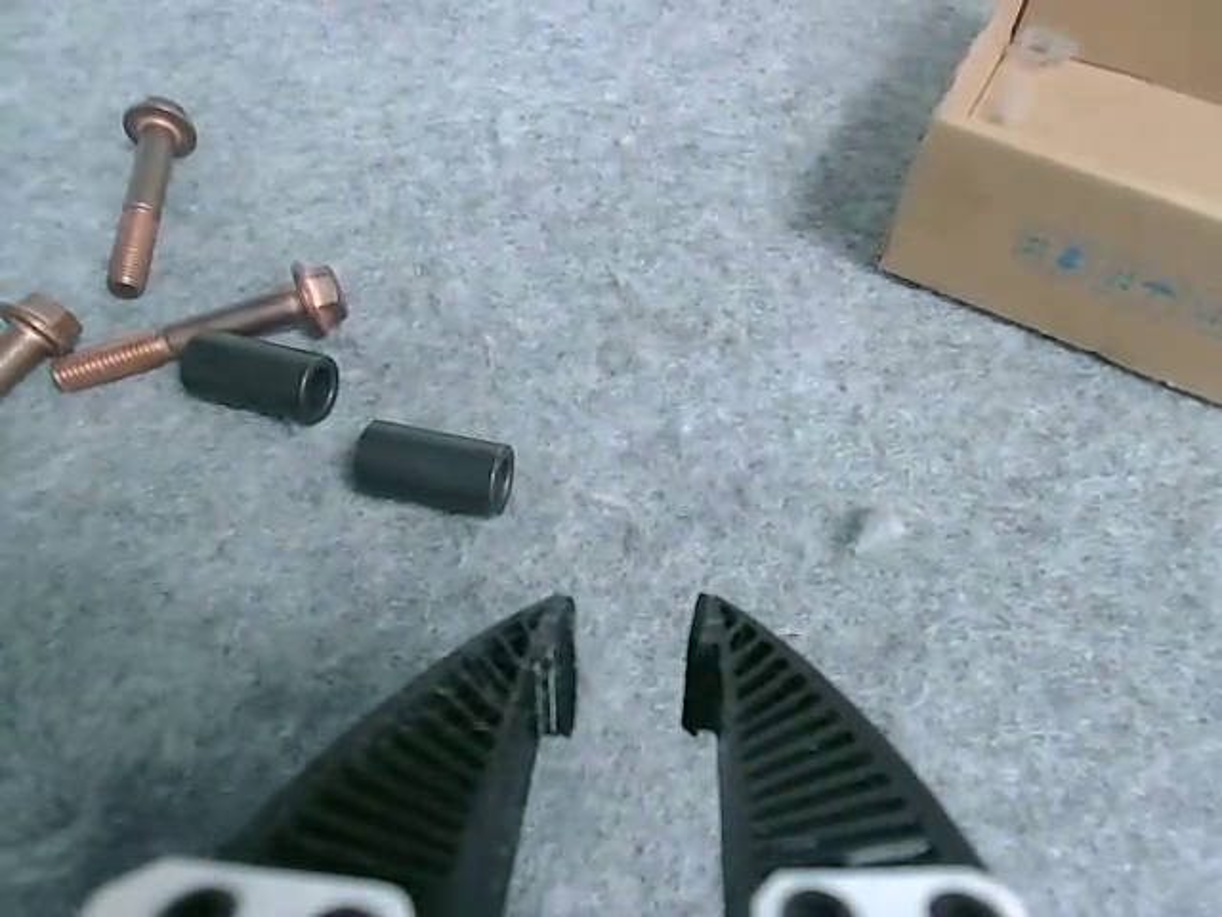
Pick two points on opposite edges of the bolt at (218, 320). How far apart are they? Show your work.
Physical span ~ 7.0 cm
Edges: (74, 352), (343, 293)
Span in pixels = sqrt((343 - 74)**2 + (352 - 293)**2) = 275 px
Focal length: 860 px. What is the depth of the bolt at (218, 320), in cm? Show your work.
Distance from the camera = focal length * physical span / span in pixels = 860 * 7.0 / 275 = 21.9 cm
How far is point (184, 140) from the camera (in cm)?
27.4
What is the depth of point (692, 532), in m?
0.207
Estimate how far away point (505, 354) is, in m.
0.237
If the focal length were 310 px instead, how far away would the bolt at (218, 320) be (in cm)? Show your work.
Distance from the camera = focal length * physical span / span in pixels = 310 * 7.0 / 275 = 7.9 cm
